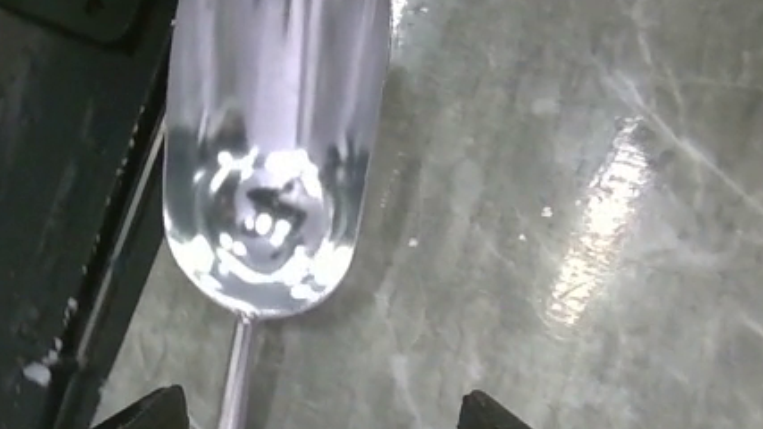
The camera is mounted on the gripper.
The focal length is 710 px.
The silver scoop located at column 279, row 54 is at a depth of 19cm.
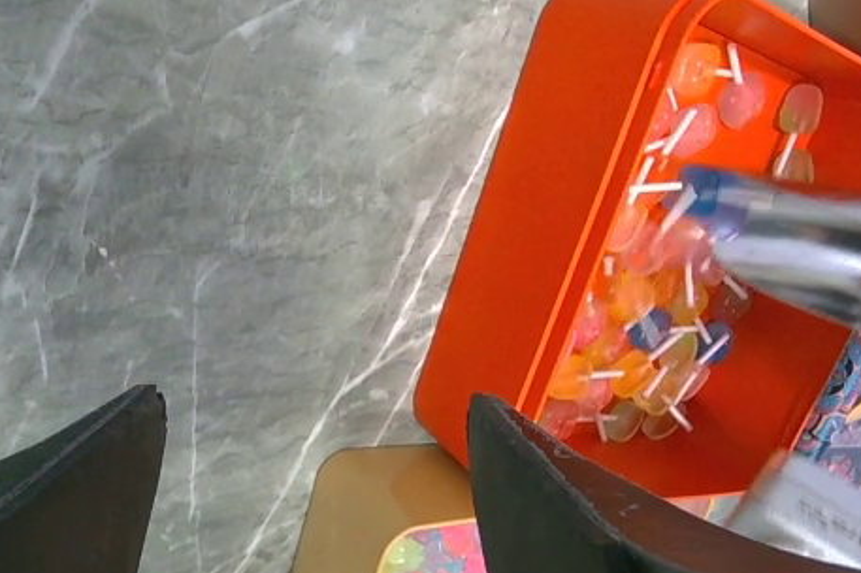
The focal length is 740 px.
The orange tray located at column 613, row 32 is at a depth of 22cm.
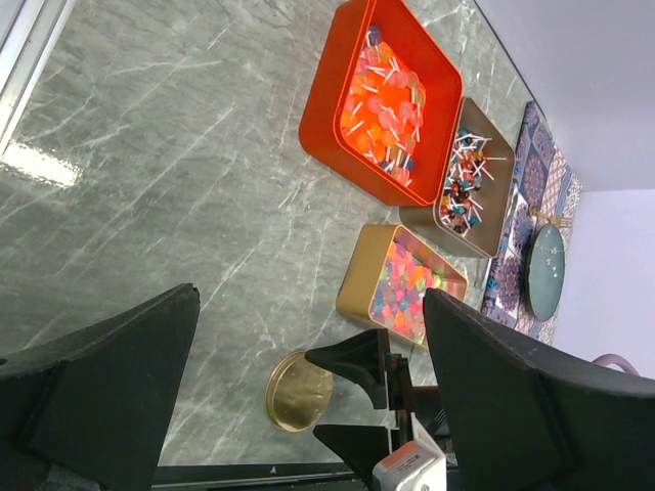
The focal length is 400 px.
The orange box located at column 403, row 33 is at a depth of 47cm.
